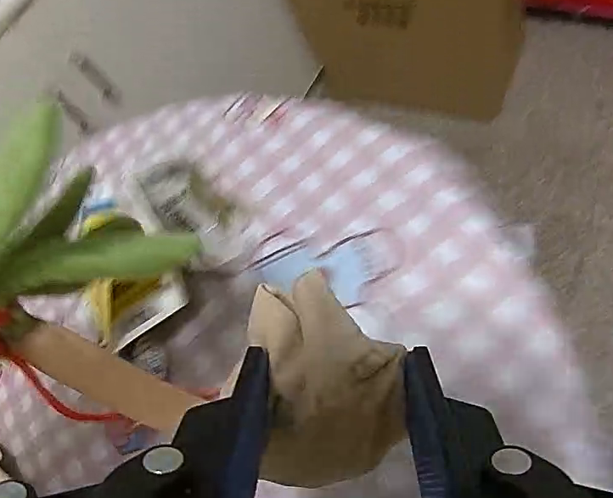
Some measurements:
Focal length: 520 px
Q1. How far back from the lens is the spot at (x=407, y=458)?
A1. Approx. 23.3 cm

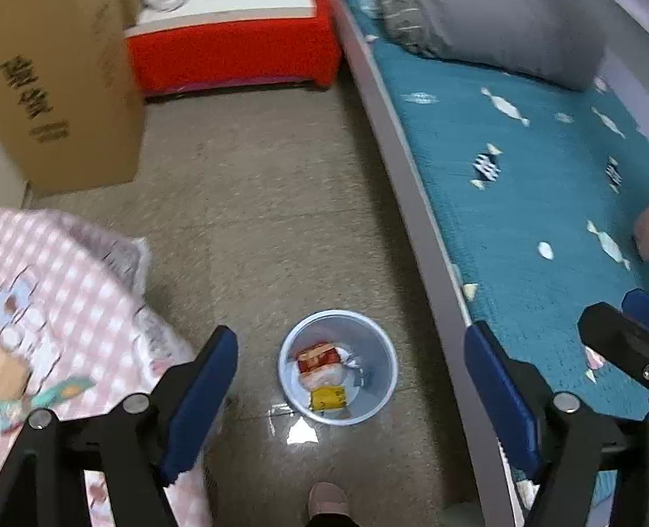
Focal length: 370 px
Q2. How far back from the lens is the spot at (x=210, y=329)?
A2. Approx. 98.4 cm

